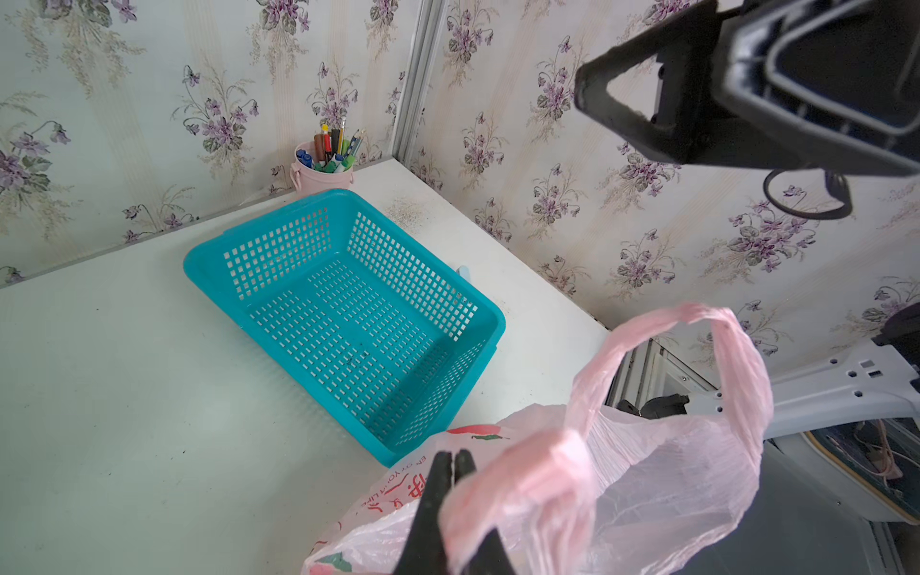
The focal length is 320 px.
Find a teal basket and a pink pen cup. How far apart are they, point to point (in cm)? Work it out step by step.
Teal basket: pixel (372, 322), depth ≈ 52.0 cm
Pink pen cup: pixel (311, 182), depth ≈ 53.8 cm
Gap across the image ≈ 24.0 cm
Depth gap = 53.8 − 52.0 = 1.8 cm
Distance = √(gap across the image² + depth gap²) = √(24.0² + 1.8²) = 24.1 cm
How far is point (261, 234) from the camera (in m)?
0.439
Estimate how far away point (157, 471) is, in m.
0.330
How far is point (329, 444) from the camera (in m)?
0.399
